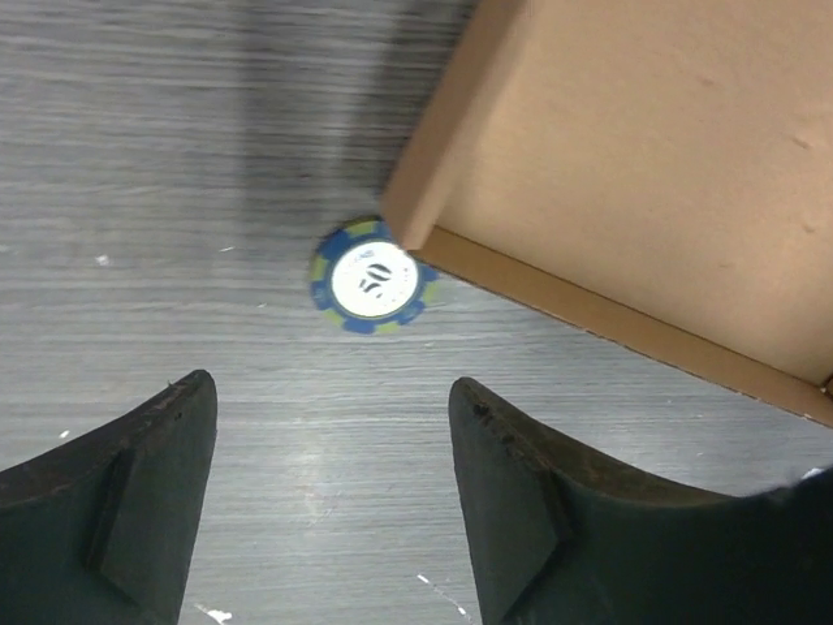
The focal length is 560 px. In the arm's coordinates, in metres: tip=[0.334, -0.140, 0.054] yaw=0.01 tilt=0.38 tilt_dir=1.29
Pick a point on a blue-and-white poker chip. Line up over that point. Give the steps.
Blue-and-white poker chip: at (372, 287)
Going straight down, the gripper lands at: (318, 315)
Gap right in the picture ≈ 0.017 m
Gap up in the picture ≈ 0.010 m
Picture right, in the arm's axes = (cos(yaw), sin(yaw)) = (cos(0.01), sin(0.01)) = (1.000, 0.010)
Picture up, in the arm's axes = (-sin(yaw), cos(yaw)) = (-0.010, 1.000)
Move = gap right * picture right + gap up * picture up = 0.017 * (1.000, 0.010) + 0.010 * (-0.010, 1.000) = (0.017, 0.010) m
New position = tip + move = (0.334, -0.140) + (0.017, 0.010) = (0.351, -0.130) m
Length of the move = sqrt(0.017^2 + 0.010^2) = 0.01972 m
Lined up to begin with (within 0.02 m)? 0.01972 < 0.02, so yes
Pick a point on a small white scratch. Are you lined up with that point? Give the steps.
Small white scratch: at (422, 578)
Going straight down, the gripper lands at: (318, 315)
Gap right in the picture ≈ 0.047 m
Gap up in the picture ≈ -0.151 m
Picture right, in the arm's axes = (cos(yaw), sin(yaw)) = (cos(0.01), sin(0.01)) = (1.000, 0.010)
Picture up, in the arm's axes = (-sin(yaw), cos(yaw)) = (-0.010, 1.000)
Move = gap right * picture right + gap up * picture up = 0.047 * (1.000, 0.010) + (-0.151) * (-0.010, 1.000) = (0.049, -0.151) m
New position = tip + move = (0.334, -0.140) + (0.049, -0.151) = (0.383, -0.291) m
Length of the move = sqrt(0.049^2 + (-0.151)^2) = 0.159 m
Lined up (within 0.02 m)? 0.159 >= 0.02, so no
